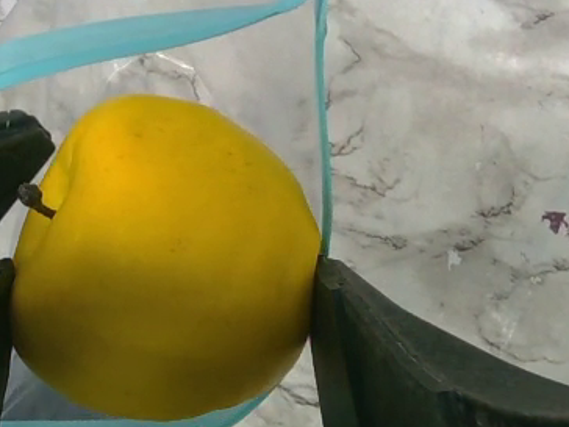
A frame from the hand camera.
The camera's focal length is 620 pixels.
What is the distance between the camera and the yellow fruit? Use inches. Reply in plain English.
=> The estimated depth of the yellow fruit from the camera is 4.5 inches.
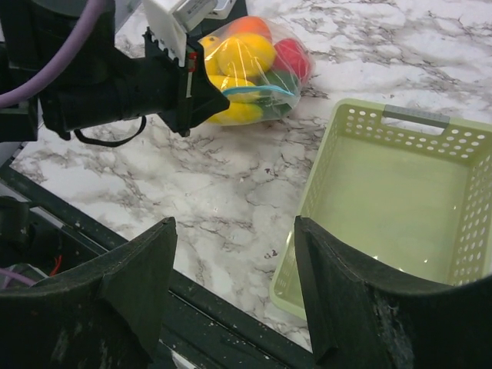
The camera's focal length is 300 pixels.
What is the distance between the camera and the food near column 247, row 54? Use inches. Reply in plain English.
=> The estimated depth of the food near column 247, row 54 from the camera is 16.1 inches.
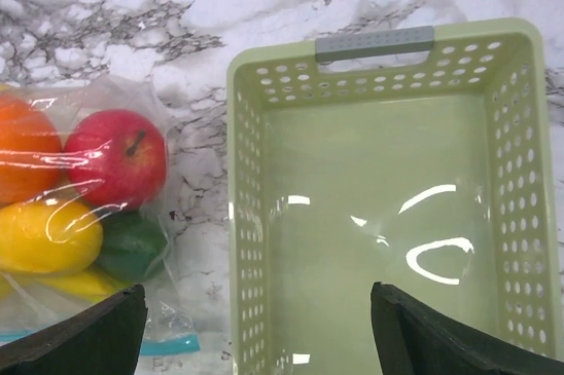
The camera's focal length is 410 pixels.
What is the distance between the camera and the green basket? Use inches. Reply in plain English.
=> The estimated depth of the green basket from the camera is 13.5 inches.
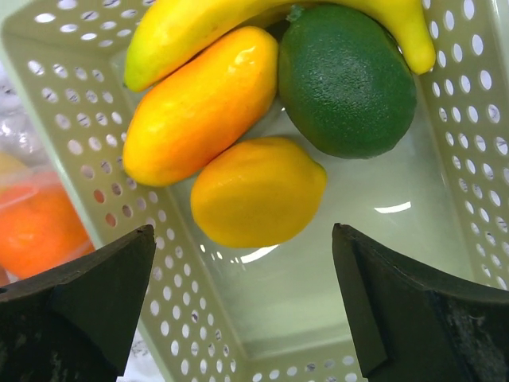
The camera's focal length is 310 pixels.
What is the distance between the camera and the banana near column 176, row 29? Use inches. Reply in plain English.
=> The estimated depth of the banana near column 176, row 29 from the camera is 5.9 inches.
